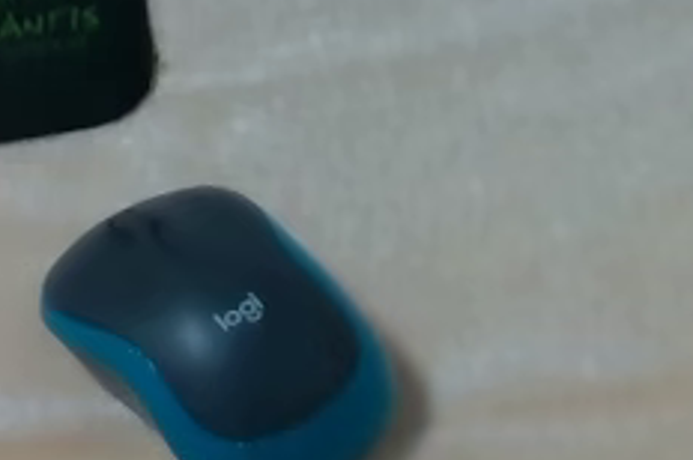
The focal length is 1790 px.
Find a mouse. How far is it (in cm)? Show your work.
Pixel: (216, 339)
Edge pixels: (149, 419), (311, 260)
Apparent size = sqrt((311 - 149)^2 + (419 - 260)^2) = 227 px
True size: about 5.1 cm
Distance = focal length * true size / apparent size = 1790 * 5.1 / 227 = 40.2 cm
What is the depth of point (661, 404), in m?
0.420
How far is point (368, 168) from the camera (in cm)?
47.5
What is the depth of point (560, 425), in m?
0.418
